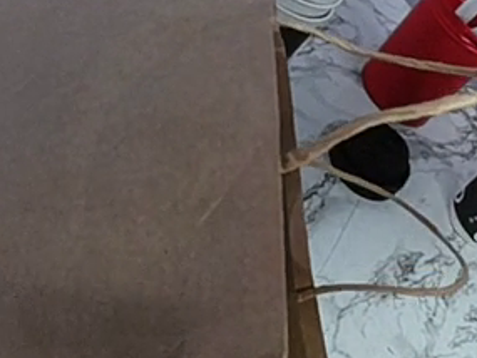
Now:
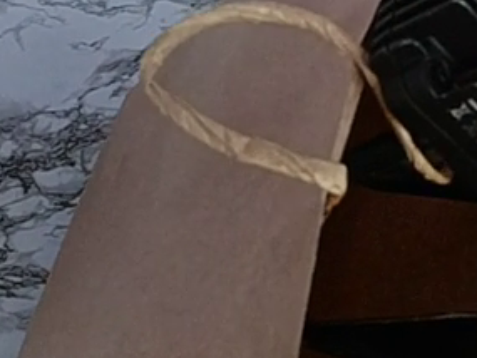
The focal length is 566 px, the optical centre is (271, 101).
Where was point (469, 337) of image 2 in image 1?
on the gripper
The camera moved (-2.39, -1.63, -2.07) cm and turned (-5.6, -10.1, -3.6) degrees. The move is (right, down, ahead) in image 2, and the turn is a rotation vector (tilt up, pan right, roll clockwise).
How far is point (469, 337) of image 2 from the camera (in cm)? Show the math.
Same point in image 1: it moves with the camera, so can't triangulate
Depth by eye ≈ 13.7 cm
